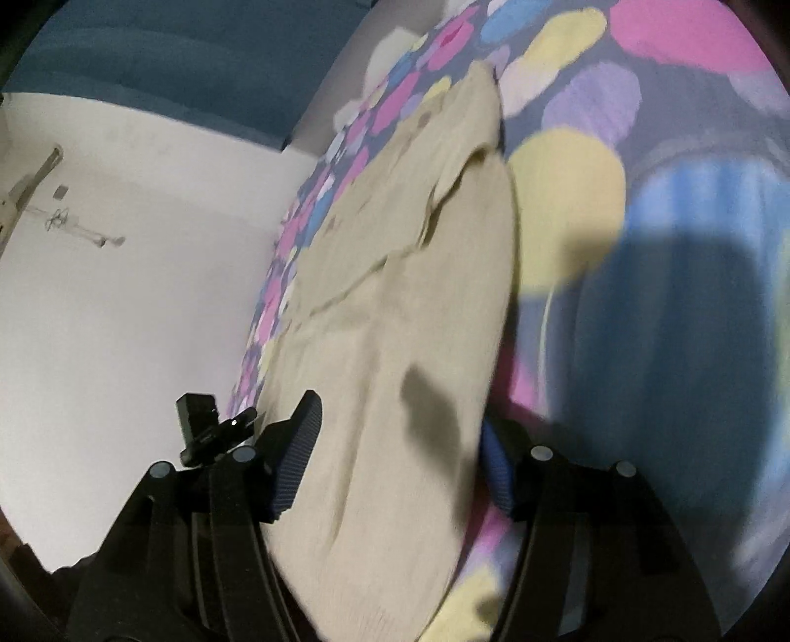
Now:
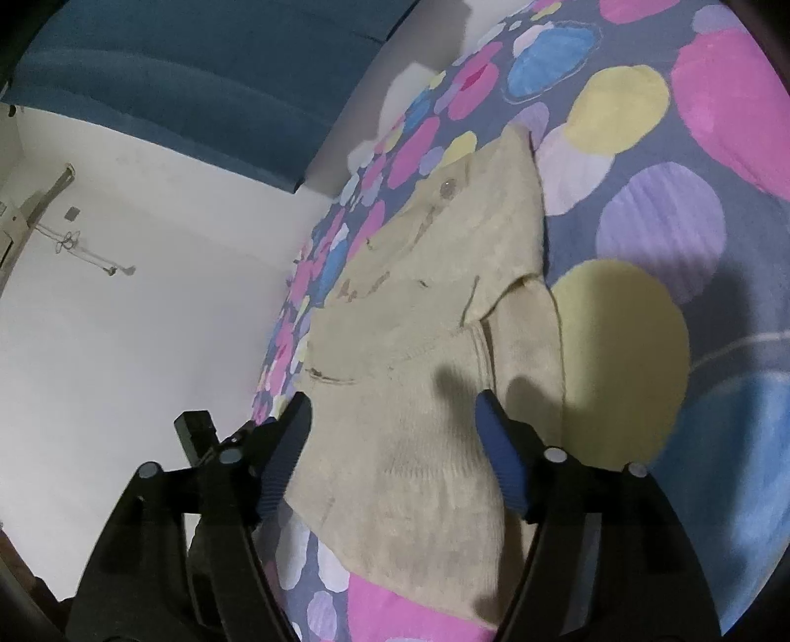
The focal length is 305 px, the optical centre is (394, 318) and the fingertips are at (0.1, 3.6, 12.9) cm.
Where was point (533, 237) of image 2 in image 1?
[488, 125]
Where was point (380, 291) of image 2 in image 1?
[362, 212]
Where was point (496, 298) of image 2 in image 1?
[459, 171]
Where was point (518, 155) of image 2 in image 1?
[483, 82]
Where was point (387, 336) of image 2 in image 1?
[368, 236]
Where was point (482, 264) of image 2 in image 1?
[449, 156]
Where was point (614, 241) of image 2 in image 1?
[556, 119]
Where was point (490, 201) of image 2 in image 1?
[457, 118]
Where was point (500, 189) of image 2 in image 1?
[466, 105]
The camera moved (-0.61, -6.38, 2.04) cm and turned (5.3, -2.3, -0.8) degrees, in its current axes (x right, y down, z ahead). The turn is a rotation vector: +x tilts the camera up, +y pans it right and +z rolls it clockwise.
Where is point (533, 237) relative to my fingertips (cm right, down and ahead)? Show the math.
Same point in image 1: (488, 125)
Lens distortion: too large to triangulate
Depth by eye ≈ 15.0 cm
Right of the camera ≈ 7.6 cm
Down from the camera ≈ -4.4 cm
From the fingertips = (right, down, depth) - fingertips = (7.6, -4.4, 15.0) - (0.1, 3.6, 12.9) = (7.5, -8.0, 2.1) cm
Between the fingers? no
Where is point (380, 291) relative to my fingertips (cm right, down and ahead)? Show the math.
Same point in image 1: (362, 212)
Lens distortion: too large to triangulate
Depth by eye ≈ 33.7 cm
Right of the camera = (x - centre x) × depth / focal length = (380 - 394) × 33.7 / 305 = -1.5 cm
Down from the camera = (y - centre y) × depth / focal length = (291 - 318) × 33.7 / 305 = -3.0 cm
From the fingertips = (right, down, depth) - fingertips = (-1.5, -3.0, 33.7) - (0.1, 3.6, 12.9) = (-1.6, -6.6, 20.8) cm
Between the fingers? no
